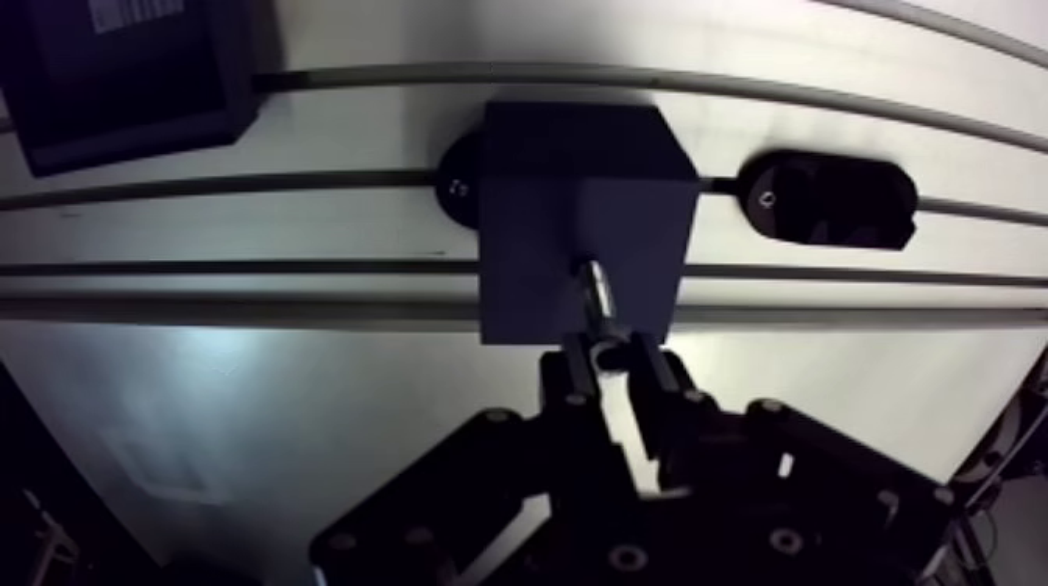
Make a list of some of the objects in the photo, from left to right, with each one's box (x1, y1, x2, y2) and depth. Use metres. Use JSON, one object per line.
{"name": "dark blue box", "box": [0, 0, 257, 176], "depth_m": 0.220}
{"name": "black oval plastic part", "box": [435, 131, 483, 231], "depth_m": 0.252}
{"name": "dark blue box", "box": [479, 103, 700, 344], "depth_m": 0.191}
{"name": "black oval plastic part", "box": [736, 150, 919, 249], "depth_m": 0.247}

